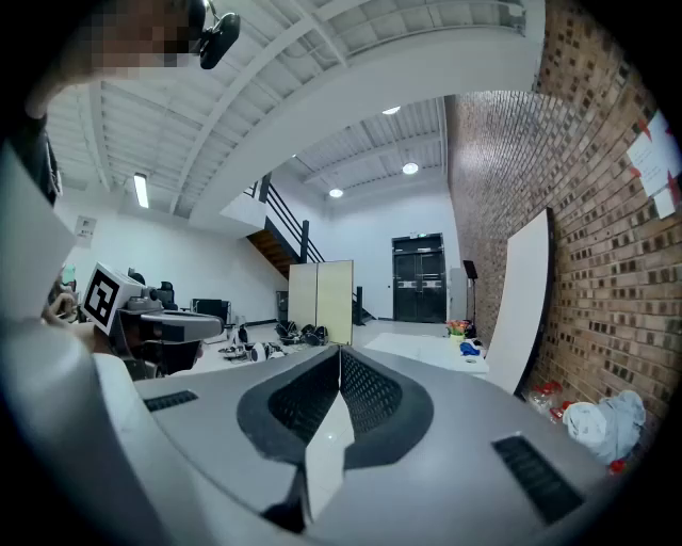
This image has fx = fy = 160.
Operator: how far between the point at (459, 331) and the table near (426, 347)
(Unit: meters) No need to be exact. Number only.
Robot: 0.3
Operator: Out of the table near (426, 347) and the point at (408, 303), which one is the farther away?
Robot: point at (408, 303)
Operator: What depth would a depth sensor at the camera report for the point at (476, 244)? (Unit: meters) No need to be exact. Number only.
Robot: 2.9
Operator: The point at (216, 159) closer than the point at (371, 269)?
Robot: yes
Operator: Quick one: depth of the point at (322, 290)? (Unit: meters) No need to be exact. Number only.
Robot: 3.6
Operator: 1.7 meters: is the point at (459, 331) farther than that from the camera?
Robot: no
Operator: How far does the point at (449, 135) lie from the point of view of this shot? (Unit: meters) No need to be exact. Number only.
Robot: 3.2
Operator: Now find how far the point at (371, 269) is from the point at (322, 290). (Unit: meters) No need to be exact. Number only.
Robot: 3.4
